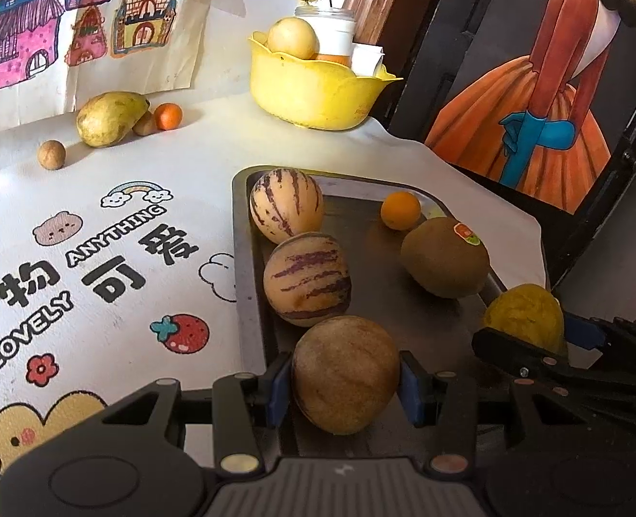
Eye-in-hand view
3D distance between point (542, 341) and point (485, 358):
1.4 inches
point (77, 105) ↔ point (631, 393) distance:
17.8 inches
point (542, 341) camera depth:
6.5 inches
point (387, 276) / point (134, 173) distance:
8.8 inches
